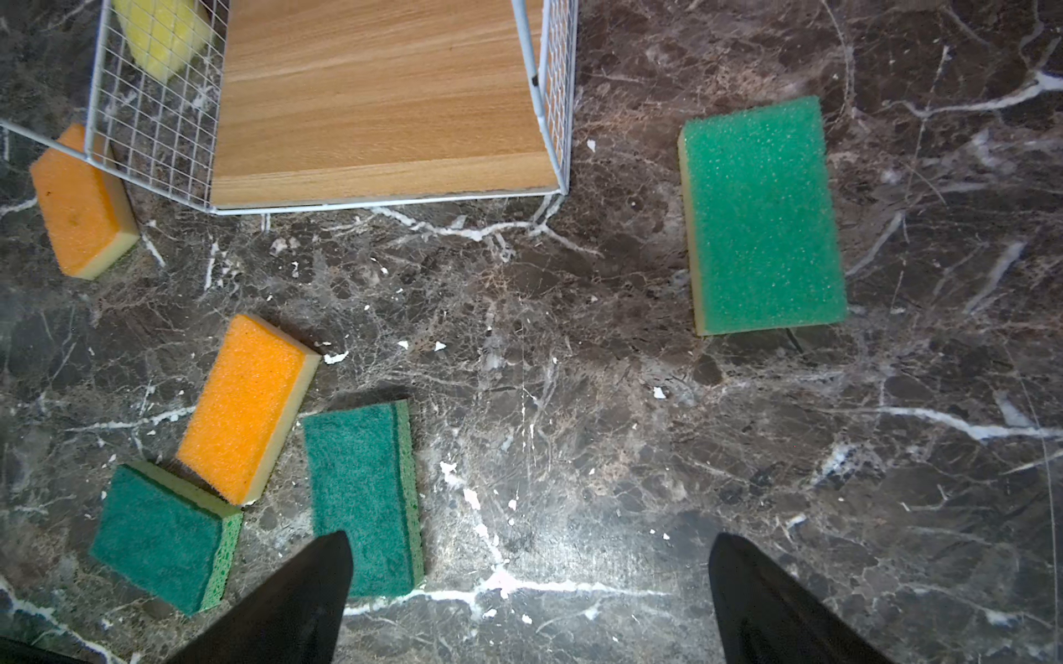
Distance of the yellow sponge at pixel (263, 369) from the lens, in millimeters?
276
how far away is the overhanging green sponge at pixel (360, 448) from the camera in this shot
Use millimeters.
252
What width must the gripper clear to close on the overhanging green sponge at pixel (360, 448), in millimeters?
73
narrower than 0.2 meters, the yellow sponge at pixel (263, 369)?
Yes
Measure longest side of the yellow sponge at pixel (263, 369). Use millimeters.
120
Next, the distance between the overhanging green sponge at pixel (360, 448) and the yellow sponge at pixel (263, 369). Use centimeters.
9.8
